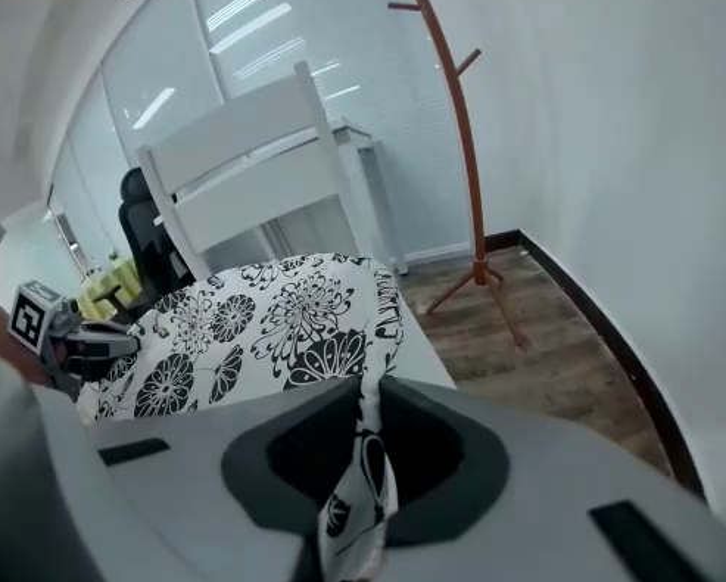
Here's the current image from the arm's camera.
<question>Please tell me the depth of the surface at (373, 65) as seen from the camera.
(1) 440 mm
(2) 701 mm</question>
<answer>2</answer>
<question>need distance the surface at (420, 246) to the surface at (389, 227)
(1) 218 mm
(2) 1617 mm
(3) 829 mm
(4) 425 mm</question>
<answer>1</answer>
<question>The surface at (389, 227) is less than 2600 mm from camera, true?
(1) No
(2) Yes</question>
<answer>2</answer>
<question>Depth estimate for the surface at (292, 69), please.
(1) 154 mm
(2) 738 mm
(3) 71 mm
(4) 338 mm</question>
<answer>2</answer>
